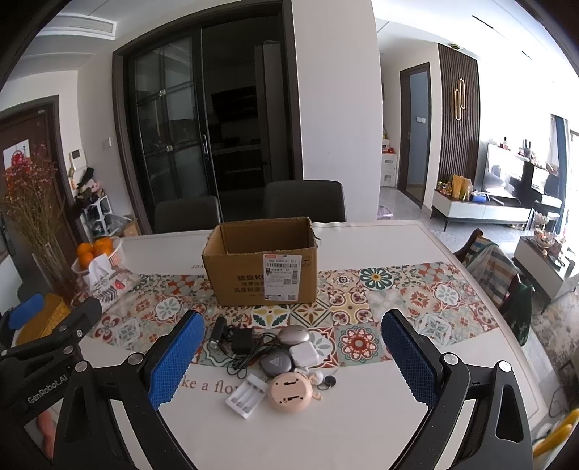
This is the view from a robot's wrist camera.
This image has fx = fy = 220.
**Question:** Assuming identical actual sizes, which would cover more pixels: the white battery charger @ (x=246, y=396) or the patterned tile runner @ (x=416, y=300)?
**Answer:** the white battery charger

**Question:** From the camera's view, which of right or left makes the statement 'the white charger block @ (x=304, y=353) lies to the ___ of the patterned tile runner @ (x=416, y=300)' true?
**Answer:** left

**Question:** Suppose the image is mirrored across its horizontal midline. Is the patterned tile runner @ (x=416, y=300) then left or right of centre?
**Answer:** right

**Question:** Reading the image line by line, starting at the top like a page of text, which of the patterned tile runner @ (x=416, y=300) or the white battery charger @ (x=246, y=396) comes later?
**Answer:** the white battery charger

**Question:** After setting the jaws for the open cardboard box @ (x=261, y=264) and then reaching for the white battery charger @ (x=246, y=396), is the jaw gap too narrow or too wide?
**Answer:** too wide

